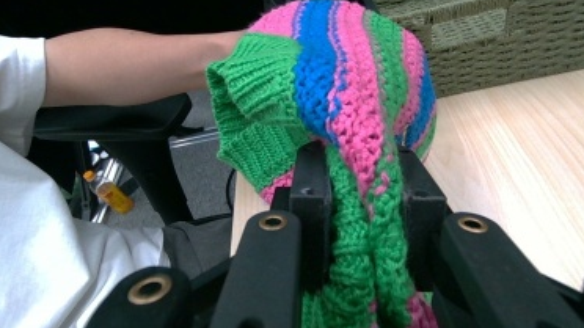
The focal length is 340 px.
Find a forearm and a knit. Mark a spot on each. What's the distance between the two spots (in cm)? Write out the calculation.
Forearm: at (112, 66), depth ≈ 37.9 cm
Knit: at (322, 79), depth ≈ 9.0 cm
Gap in the image plane ≈ 24.1 cm
Depth gap = 37.9 - 9.0 = 28.9 cm
Straight-line distance = √(gap in the image plane² + depth gap²) = √(24.1² + 28.9²) = 37.6 cm
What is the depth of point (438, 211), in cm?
7.5
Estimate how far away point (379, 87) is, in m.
0.094
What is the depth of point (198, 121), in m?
1.535
